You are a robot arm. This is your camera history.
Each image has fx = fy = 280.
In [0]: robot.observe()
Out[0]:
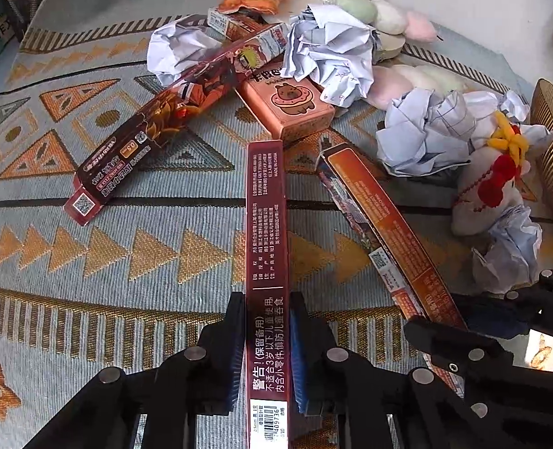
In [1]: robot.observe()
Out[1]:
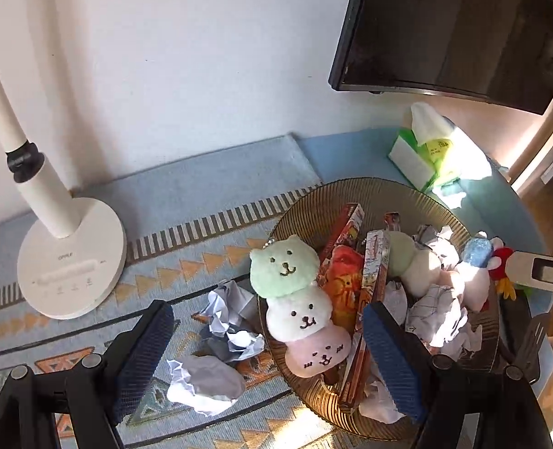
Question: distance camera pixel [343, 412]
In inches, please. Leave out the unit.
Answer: 7.2

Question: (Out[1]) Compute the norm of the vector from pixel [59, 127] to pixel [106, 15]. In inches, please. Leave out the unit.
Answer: 5.5

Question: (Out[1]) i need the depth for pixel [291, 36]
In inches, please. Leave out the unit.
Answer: 11.1

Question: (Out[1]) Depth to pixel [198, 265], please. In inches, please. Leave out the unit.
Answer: 11.6

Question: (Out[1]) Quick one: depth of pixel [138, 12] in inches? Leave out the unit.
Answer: 7.3

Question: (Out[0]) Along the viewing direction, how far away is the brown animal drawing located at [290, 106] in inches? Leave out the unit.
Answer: 6.0

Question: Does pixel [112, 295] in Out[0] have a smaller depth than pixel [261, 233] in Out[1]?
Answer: yes

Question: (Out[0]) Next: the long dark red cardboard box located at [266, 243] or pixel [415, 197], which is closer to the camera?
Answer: long dark red cardboard box located at [266, 243]

